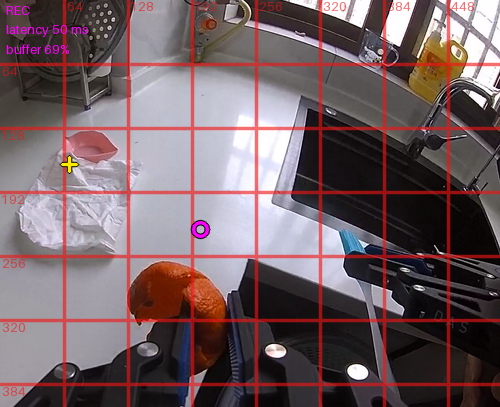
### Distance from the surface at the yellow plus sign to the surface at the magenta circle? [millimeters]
189

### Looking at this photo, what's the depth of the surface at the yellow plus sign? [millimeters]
283

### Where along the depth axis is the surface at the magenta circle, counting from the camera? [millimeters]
296

